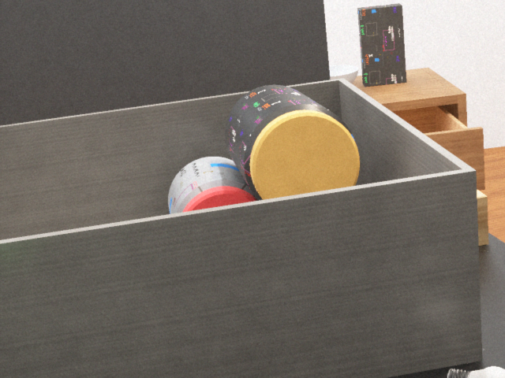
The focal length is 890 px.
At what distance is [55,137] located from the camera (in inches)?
29.60

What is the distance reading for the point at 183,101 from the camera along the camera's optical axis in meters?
0.760

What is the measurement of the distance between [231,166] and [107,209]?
12.8cm

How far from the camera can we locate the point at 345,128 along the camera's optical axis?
59.0 cm

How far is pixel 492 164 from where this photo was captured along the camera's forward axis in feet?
11.797

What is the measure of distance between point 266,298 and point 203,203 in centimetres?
17.2

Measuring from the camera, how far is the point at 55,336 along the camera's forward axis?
488mm

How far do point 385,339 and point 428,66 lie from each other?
3.298 metres

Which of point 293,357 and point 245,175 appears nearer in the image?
point 293,357

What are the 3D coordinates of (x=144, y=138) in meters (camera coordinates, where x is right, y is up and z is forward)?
(-0.093, 0.043, 0.764)

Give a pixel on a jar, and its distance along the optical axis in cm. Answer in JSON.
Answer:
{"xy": [289, 144], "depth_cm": 58.6}

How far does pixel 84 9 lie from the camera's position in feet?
3.233

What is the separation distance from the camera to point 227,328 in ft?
1.648

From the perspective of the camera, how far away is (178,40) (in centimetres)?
102.1

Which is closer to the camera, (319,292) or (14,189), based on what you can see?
(319,292)

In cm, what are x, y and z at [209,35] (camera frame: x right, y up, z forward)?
(-5.0, 17.7, 102.9)

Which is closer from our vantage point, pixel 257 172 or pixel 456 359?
pixel 456 359

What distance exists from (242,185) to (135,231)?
0.211m
